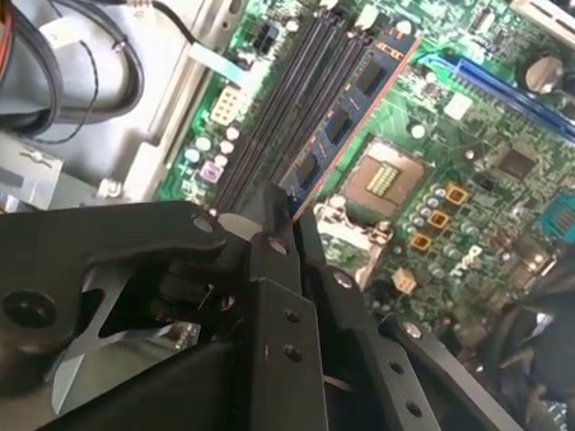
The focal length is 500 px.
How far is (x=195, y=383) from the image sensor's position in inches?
2.98

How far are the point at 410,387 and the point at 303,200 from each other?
70 millimetres

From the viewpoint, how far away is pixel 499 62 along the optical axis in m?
0.285

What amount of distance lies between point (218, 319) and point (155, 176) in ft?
0.723

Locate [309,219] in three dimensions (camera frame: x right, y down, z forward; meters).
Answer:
(0.006, 0.001, 0.147)

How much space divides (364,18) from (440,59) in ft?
0.176

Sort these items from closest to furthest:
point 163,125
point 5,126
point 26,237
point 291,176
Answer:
point 26,237 → point 291,176 → point 5,126 → point 163,125

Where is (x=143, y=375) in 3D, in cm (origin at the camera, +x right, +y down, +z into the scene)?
(-2.2, 2.4, 7.3)

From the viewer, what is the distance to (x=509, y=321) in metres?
0.302

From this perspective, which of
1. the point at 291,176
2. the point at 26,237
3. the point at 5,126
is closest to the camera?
the point at 26,237

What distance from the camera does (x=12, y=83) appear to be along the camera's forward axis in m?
0.284

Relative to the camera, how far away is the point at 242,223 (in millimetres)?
130

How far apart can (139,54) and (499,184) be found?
23.0cm

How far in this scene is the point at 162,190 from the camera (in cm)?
30.9

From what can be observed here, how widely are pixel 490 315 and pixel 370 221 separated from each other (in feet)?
0.390

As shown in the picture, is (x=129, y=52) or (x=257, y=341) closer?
(x=257, y=341)

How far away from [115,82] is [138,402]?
0.260 metres

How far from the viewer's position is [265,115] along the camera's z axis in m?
0.285

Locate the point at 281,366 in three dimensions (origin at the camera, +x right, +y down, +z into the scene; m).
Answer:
(-0.001, 0.023, 0.076)

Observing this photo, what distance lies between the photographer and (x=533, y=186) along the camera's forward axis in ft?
1.051

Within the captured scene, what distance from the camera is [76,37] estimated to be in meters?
0.270

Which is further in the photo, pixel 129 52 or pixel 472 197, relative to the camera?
pixel 472 197
